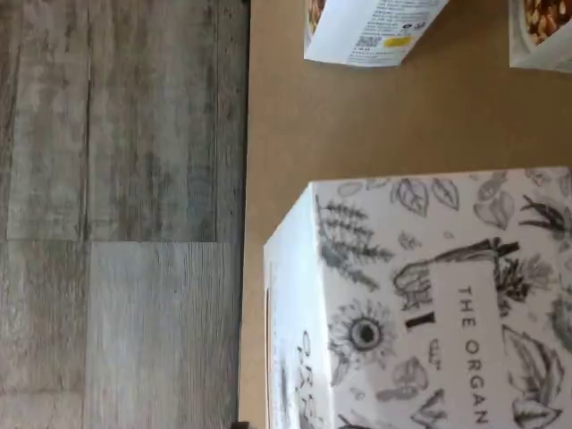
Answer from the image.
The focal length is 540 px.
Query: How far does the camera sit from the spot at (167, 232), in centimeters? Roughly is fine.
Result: 37 cm
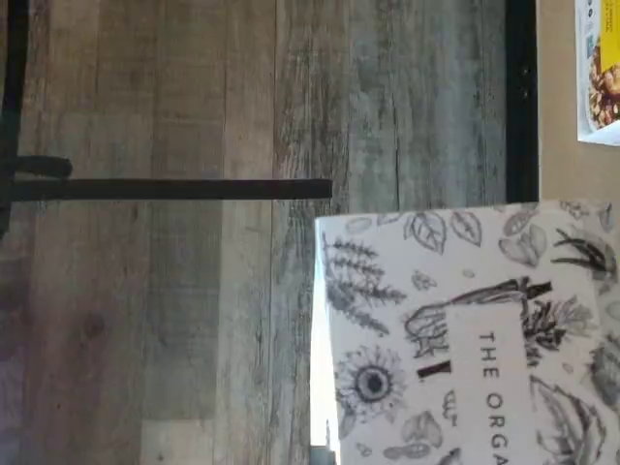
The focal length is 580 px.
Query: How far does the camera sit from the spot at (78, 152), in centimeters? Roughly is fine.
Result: 54 cm
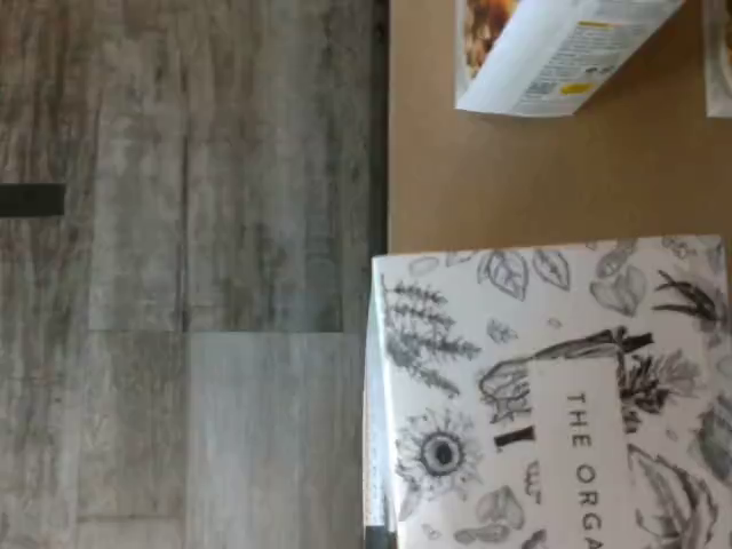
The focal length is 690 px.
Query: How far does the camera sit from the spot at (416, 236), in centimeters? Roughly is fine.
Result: 32 cm
